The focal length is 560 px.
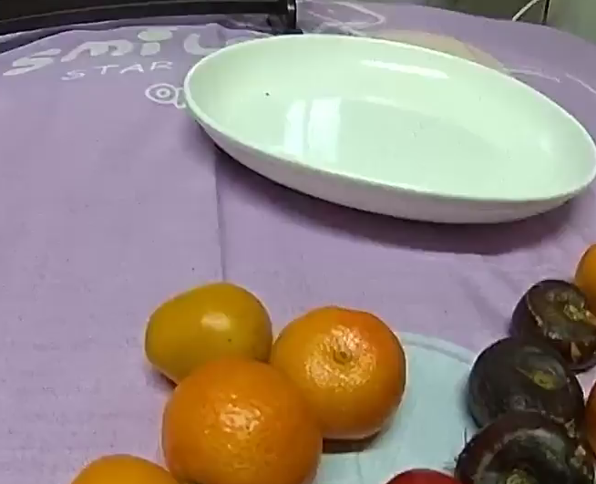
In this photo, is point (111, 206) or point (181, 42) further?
point (181, 42)

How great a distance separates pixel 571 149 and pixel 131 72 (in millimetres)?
318

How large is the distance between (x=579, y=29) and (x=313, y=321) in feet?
4.337

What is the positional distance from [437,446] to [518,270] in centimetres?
11.8

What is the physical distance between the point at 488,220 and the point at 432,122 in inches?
5.52

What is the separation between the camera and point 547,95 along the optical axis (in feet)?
1.489

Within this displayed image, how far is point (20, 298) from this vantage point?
21.1 centimetres

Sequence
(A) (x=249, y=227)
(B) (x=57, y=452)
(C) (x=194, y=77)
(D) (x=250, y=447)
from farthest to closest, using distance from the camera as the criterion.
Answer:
(C) (x=194, y=77)
(A) (x=249, y=227)
(B) (x=57, y=452)
(D) (x=250, y=447)

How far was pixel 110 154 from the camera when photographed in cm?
30.9

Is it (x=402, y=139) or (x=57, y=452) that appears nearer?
(x=57, y=452)

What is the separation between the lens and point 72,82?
0.393 metres

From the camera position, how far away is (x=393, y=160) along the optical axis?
0.323 m

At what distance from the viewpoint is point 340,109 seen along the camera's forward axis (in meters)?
0.380

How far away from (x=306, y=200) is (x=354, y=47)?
0.206 metres

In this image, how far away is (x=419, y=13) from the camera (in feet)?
1.964

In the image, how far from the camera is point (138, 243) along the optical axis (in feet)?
0.802

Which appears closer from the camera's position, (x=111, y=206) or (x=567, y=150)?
(x=111, y=206)

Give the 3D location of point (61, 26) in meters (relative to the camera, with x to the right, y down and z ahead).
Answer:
(-0.234, -0.229, 0.507)

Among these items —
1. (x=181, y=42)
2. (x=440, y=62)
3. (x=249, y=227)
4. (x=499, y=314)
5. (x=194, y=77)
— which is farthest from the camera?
(x=181, y=42)

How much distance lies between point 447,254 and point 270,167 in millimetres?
92

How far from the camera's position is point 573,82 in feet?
1.601

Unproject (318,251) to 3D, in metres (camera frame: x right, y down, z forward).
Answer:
(0.009, 0.004, 0.252)

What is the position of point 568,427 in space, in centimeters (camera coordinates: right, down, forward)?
(8.0, 5.1, 14.5)
